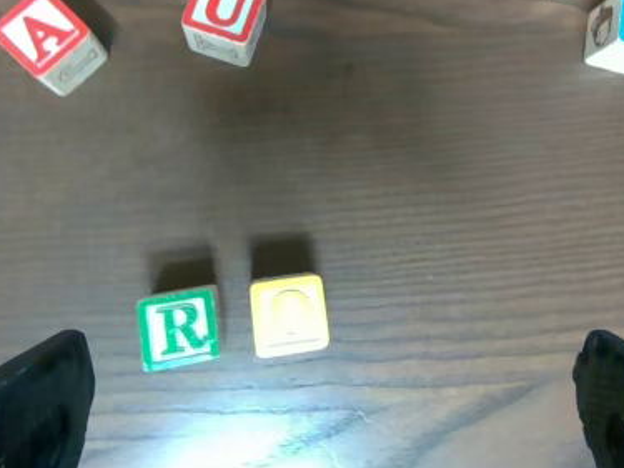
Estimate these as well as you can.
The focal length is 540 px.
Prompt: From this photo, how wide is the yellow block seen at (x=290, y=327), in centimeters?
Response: roughly 3.0 cm

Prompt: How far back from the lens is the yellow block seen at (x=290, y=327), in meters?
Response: roughly 0.220 m

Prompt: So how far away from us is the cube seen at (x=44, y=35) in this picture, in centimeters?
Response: roughly 22.4 cm

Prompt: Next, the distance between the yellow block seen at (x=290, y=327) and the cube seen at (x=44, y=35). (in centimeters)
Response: roughly 15.8 cm

